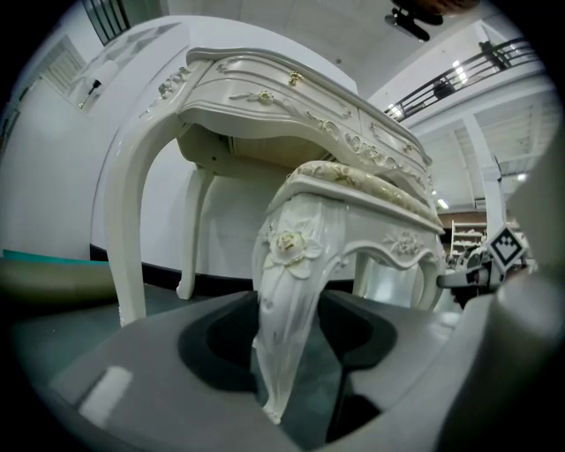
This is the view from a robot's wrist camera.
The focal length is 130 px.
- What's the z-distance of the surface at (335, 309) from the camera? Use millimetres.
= 70
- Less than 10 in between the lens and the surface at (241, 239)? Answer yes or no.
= No
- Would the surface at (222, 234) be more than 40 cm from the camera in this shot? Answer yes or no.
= Yes
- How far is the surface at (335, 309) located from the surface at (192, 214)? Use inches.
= 20.9
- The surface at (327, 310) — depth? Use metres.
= 0.076
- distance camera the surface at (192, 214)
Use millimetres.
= 431
